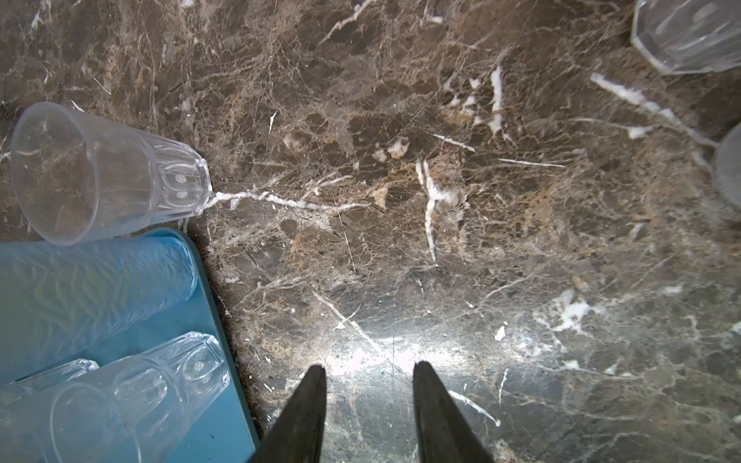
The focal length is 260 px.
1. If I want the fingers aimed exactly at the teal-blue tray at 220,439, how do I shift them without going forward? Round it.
Slide 15 centimeters to the left and 22 centimeters down.
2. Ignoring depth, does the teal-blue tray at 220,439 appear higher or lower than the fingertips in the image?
The teal-blue tray at 220,439 is lower in the image.
